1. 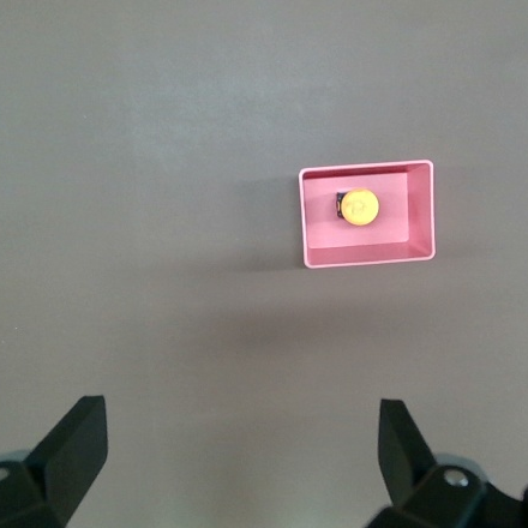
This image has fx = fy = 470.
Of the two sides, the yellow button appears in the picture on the right.
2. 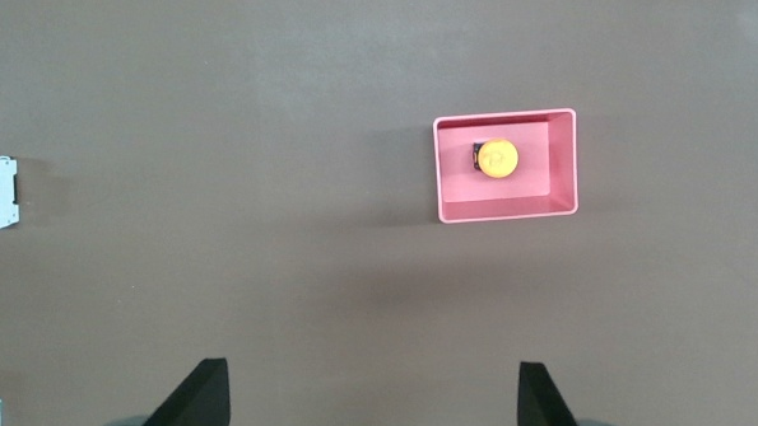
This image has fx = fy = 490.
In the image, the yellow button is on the right.
